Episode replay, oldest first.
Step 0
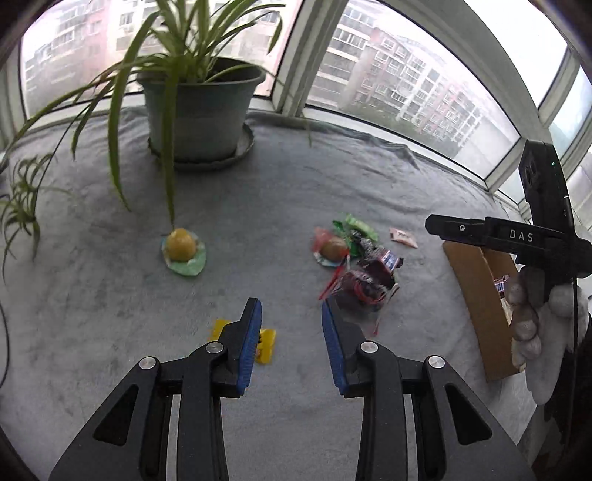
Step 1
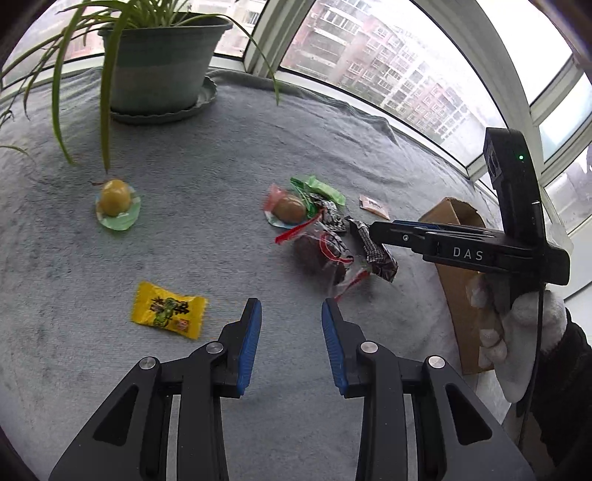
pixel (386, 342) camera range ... 188 millimetres
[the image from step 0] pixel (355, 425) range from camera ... 148 millimetres
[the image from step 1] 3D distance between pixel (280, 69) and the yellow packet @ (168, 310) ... 440 millimetres
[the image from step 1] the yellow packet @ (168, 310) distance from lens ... 123 millimetres
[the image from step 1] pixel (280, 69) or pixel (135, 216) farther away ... Pixel (280, 69)
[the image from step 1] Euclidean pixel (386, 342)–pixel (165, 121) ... 322 millimetres
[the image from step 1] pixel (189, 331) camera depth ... 126 millimetres
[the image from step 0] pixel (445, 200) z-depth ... 427 millimetres
